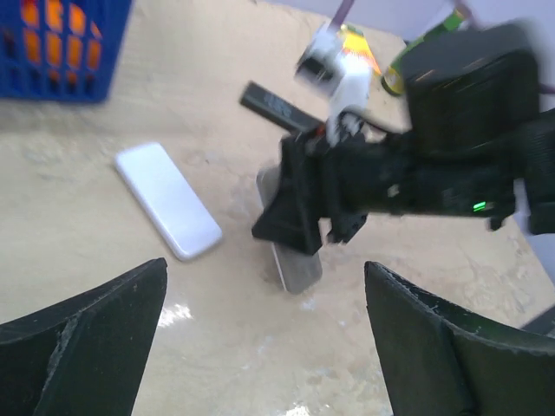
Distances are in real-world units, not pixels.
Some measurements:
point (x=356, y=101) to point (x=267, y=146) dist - 222 millimeters
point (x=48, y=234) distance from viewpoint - 296 millimeters
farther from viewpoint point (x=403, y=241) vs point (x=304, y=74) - point (x=403, y=241)
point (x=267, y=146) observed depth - 468 millimeters
